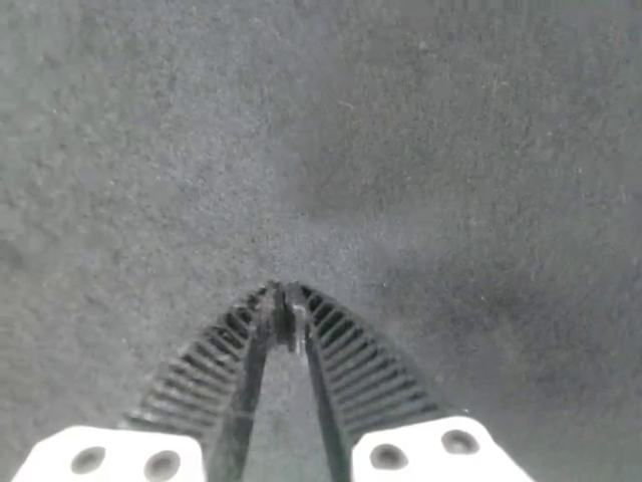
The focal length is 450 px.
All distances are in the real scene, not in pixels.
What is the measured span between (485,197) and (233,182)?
0.08 metres

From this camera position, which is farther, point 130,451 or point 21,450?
point 21,450

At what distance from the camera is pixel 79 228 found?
6.01 inches

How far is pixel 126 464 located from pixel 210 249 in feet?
0.29

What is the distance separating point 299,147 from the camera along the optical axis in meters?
0.14

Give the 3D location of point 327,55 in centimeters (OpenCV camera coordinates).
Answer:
(0.4, -5.4, 13.9)

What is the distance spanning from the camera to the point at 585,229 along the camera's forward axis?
0.15 meters

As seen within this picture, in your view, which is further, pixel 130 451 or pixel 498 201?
pixel 498 201

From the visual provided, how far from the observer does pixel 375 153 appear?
14.6 centimetres

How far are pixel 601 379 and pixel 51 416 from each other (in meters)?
0.20

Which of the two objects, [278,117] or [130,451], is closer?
[130,451]

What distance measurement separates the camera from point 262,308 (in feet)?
0.38

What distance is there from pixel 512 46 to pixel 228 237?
10.7 cm

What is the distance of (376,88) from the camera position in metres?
0.14

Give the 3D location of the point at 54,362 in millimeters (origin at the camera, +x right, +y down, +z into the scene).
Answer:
(-93, 46, 164)

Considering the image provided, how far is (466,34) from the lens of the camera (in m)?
0.14

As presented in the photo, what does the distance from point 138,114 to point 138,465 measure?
107mm

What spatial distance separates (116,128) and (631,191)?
0.17 meters

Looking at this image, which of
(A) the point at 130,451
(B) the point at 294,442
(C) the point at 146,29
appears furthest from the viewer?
(B) the point at 294,442

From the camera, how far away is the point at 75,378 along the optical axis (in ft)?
0.54

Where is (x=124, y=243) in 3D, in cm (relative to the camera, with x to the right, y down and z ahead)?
(-6.4, 0.3, 15.3)

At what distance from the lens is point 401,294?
0.511ft

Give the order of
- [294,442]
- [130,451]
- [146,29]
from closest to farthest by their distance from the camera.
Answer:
[130,451], [146,29], [294,442]
